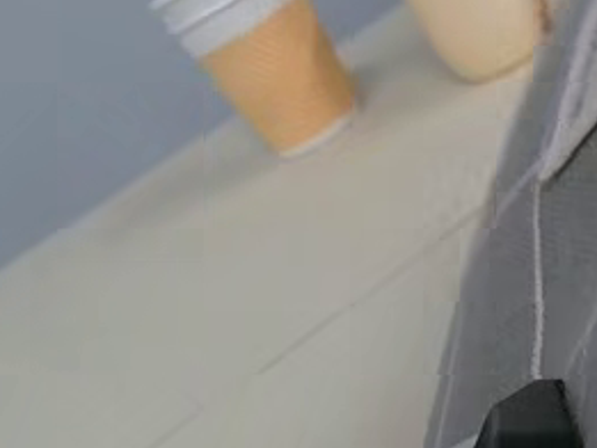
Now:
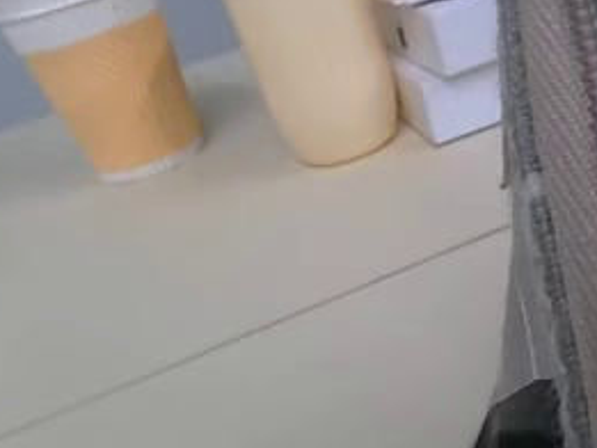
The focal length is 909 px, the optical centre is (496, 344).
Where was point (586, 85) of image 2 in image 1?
moved
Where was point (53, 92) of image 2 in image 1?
[228, 87]
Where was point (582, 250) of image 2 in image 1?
moved
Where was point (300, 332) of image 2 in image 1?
hidden
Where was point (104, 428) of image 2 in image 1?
[424, 284]
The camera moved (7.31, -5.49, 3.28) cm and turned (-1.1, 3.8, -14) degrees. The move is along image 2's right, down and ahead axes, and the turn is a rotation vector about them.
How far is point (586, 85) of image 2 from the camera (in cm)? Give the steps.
In image 1: it moved, so can't triangulate
Depth by eye ≈ 6.8 cm
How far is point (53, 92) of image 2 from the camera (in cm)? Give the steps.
In image 1: (228, 87)
Lens distortion: small
With the camera's turn undone = (228, 87) rotated by (1.1, -3.8, 14) degrees = (235, -3)
Disparity in x = 235 − 53 = 182 px
Pixels from centre = 235 − 496 = -261 px
Depth = (focal length × move right − pixels from centre × move ahead) / disparity = (909 × 7.31 − (-261) × 3.28) / 182 = (6644.79 − (-856.08)) / 182 = 7500.87 / 182 = 41.2 cm
